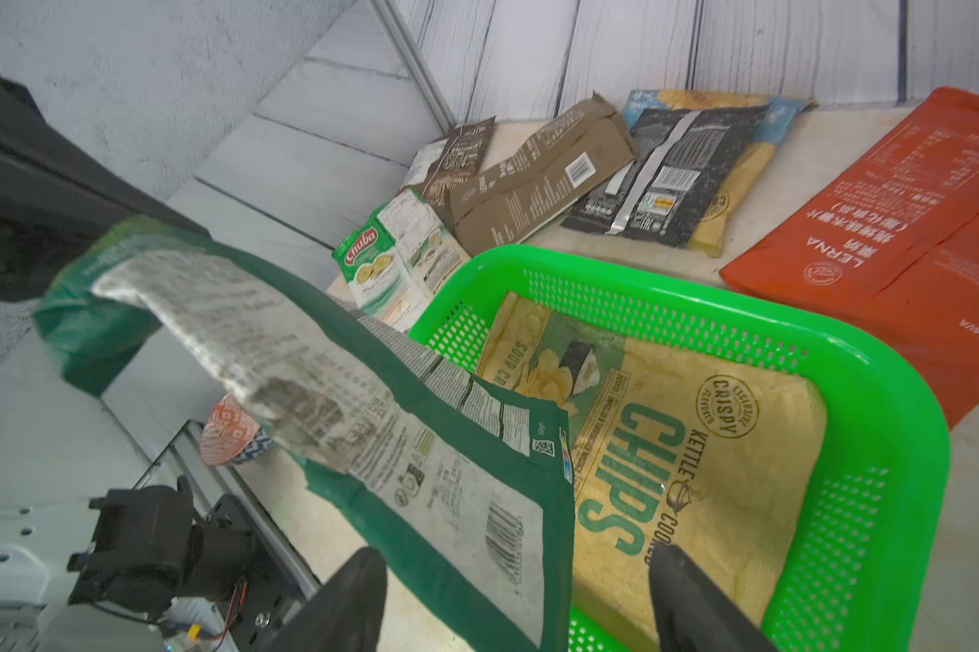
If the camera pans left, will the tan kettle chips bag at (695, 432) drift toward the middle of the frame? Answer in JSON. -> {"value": "no"}
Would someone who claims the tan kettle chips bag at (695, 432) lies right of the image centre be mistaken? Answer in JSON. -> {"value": "no"}
